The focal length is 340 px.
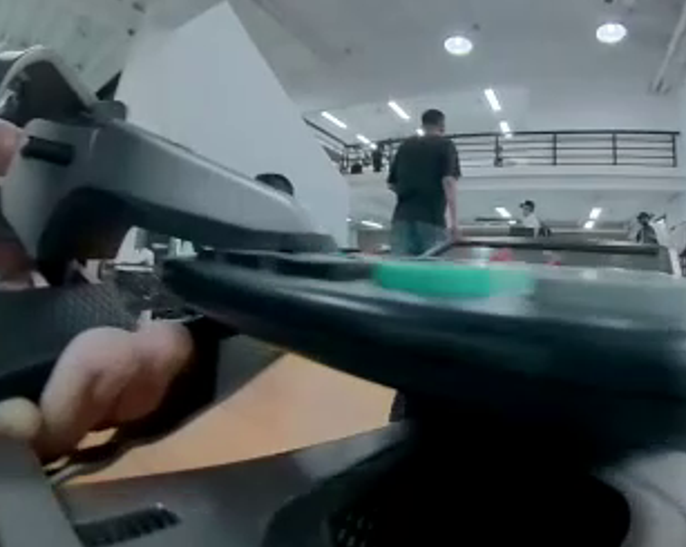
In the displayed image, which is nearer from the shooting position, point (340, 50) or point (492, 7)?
point (492, 7)

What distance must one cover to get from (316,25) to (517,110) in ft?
15.073

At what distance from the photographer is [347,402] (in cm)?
42.8

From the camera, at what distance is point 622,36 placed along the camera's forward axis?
3.533 meters

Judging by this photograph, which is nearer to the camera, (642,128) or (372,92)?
(642,128)

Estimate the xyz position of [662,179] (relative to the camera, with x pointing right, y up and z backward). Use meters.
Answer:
(5.424, 1.702, -3.928)

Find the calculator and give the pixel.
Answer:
[512, 329]

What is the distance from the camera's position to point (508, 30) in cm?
494.5

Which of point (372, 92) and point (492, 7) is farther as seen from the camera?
point (372, 92)

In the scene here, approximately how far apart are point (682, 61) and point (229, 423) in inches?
285.96

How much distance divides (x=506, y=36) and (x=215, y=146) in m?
5.604

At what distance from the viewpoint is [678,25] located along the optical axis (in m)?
2.545

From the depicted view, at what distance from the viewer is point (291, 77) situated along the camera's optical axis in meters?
8.038

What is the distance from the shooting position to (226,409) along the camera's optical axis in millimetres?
414

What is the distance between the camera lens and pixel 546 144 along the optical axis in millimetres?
5589

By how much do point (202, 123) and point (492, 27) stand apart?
541.3 cm

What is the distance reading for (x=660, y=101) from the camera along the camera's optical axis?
13.117 ft

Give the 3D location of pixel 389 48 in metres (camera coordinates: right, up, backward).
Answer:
(0.663, 4.827, -6.498)
